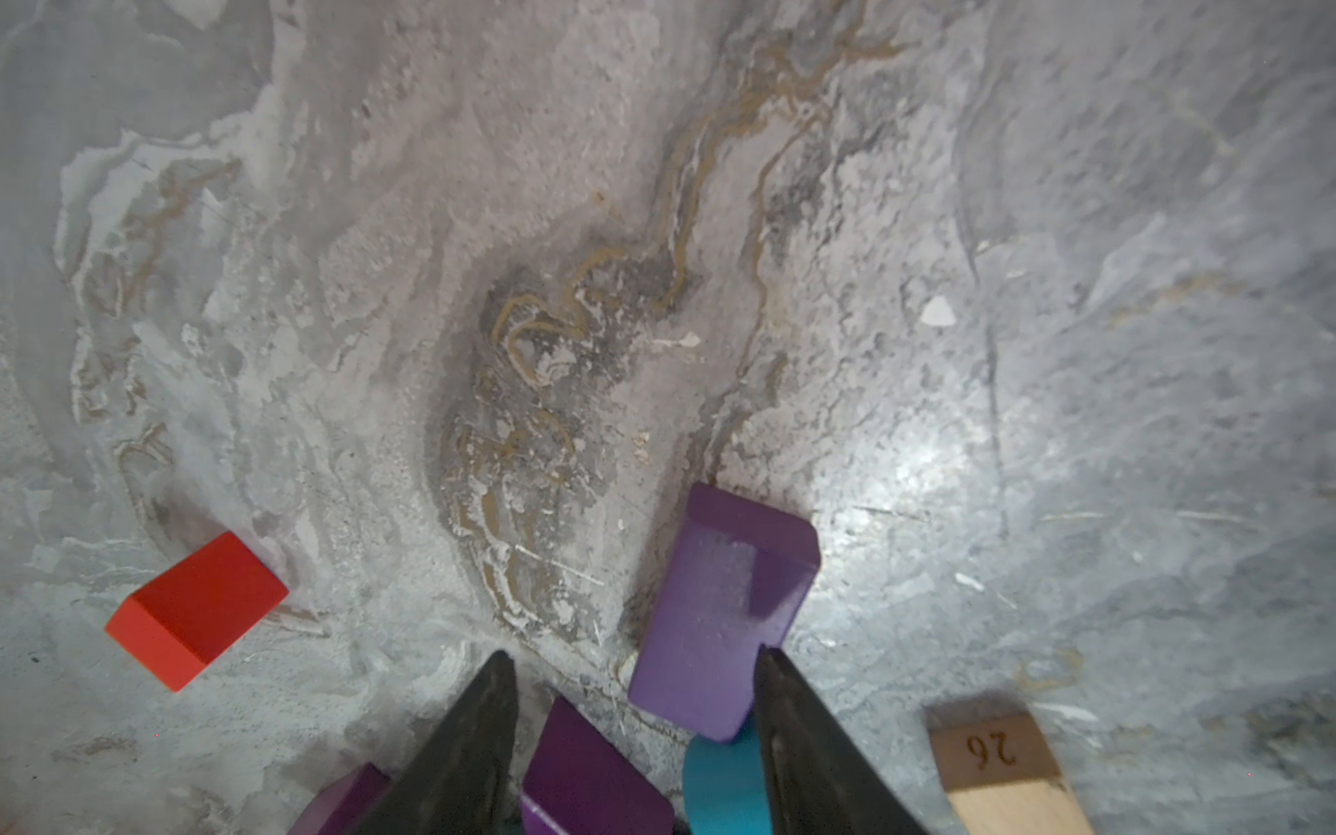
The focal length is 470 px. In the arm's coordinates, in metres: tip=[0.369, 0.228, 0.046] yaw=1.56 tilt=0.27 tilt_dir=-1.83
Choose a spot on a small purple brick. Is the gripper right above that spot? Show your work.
Small purple brick: pixel (586, 774)
Going straight down, the gripper lands at: (663, 610)
Error right in the image ≈ -0.023 m
Error up in the image ≈ -0.070 m
Image right, in the arm's axes = (cos(yaw), sin(yaw)) = (cos(1.56), sin(1.56)) = (0.011, 1.000)
Image up, in the arm's axes = (-sin(yaw), cos(yaw)) = (-1.000, 0.011)
Move = error right · image right + error up · image up = -0.023 · (0.011, 1.000) + (-0.070) · (-1.000, 0.011) = (0.070, -0.024) m
Target = tip + move = (0.369, 0.228) + (0.070, -0.024) = (0.439, 0.204) m
Length of the move = √(0.070² + (-0.024)²) = 0.074 m
Lined up (within 0.02 m)? 0.074 ≥ 0.02, so no
